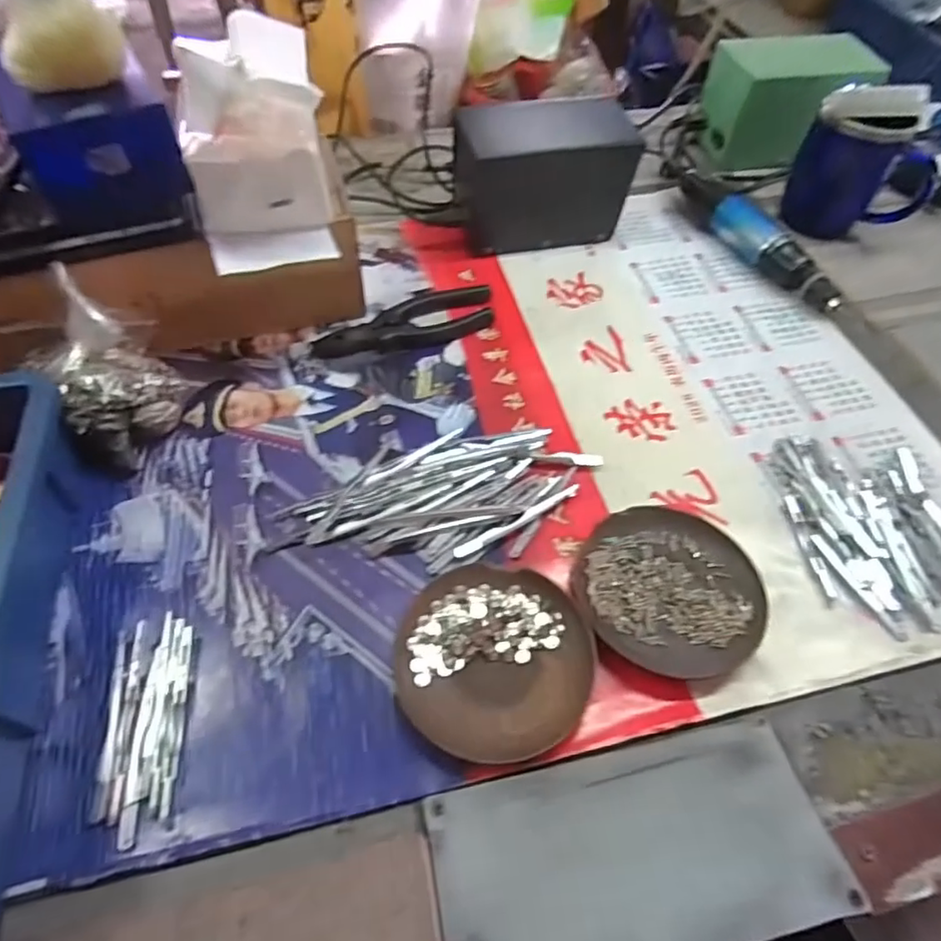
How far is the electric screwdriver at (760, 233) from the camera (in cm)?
59.1
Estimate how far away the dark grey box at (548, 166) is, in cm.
58.8
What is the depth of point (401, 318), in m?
0.519
